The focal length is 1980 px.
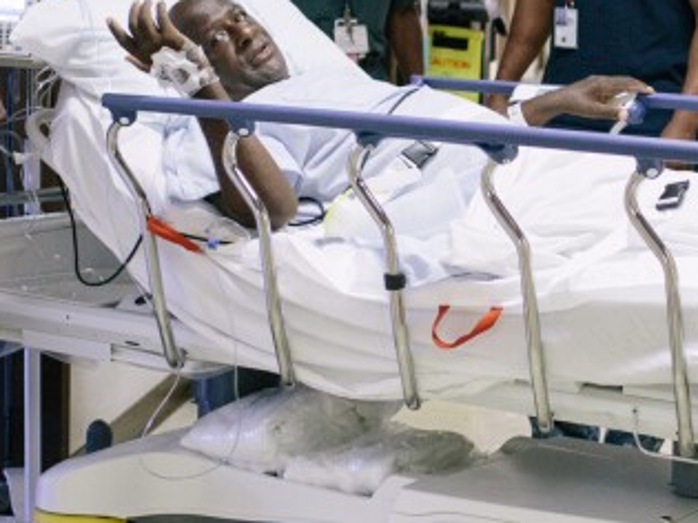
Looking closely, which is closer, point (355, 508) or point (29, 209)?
point (355, 508)

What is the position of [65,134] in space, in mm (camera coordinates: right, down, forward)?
(-486, -220, 3446)

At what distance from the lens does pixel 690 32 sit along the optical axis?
4.12 meters

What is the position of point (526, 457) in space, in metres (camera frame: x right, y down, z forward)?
(0.30, 0.33, 3.36)

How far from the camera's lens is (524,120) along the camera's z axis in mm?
3469

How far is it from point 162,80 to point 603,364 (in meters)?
0.87

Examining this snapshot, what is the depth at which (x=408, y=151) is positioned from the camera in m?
3.53

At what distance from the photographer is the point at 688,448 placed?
113 inches

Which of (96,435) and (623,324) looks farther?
(96,435)

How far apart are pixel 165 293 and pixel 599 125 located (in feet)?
4.11

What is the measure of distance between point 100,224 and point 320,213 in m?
0.37

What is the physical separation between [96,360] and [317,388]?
460 millimetres

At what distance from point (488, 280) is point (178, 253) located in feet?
1.93

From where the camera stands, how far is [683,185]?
3114mm

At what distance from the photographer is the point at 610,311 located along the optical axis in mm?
2852

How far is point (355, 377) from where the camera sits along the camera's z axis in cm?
314

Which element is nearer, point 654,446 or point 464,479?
point 464,479

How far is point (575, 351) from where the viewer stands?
290 centimetres

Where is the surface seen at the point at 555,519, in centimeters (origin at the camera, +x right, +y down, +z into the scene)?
(32, 40, 305)

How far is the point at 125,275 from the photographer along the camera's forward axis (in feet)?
12.6

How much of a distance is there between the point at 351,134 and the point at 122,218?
0.43m
